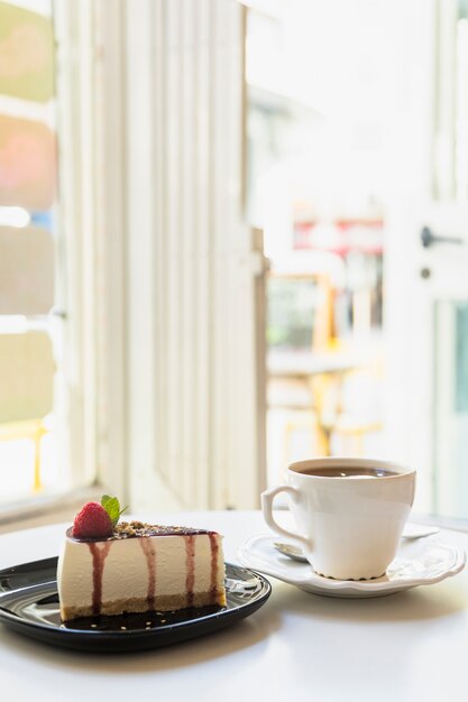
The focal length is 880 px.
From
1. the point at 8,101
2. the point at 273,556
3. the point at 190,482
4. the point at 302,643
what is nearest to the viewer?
the point at 302,643

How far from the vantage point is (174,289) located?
2.40 meters

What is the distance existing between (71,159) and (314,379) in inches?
77.1

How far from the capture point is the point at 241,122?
2.33m

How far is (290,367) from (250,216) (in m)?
1.35

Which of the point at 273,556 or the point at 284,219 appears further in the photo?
the point at 284,219

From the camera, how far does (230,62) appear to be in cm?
231

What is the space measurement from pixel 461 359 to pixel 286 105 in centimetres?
485

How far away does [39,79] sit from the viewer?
2.14 meters

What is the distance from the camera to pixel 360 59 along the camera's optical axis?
3.29 m

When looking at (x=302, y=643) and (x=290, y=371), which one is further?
(x=290, y=371)

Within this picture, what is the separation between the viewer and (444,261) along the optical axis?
8.25 feet

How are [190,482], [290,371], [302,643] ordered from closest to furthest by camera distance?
1. [302,643]
2. [190,482]
3. [290,371]

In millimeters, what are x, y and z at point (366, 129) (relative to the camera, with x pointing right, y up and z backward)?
(1060, 1774, -7031)

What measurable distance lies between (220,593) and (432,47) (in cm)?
224

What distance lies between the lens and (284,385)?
12.8ft

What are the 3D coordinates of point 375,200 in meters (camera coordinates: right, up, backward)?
(1.26, 1.35, -7.83)

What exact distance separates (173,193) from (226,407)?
1.97 ft

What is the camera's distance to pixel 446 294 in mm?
2527

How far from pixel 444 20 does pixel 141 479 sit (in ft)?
5.15

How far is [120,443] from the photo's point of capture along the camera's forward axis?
2.38m

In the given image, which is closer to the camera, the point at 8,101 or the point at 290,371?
the point at 8,101

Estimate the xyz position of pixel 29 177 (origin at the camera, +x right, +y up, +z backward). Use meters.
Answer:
(-0.49, 0.42, -2.12)
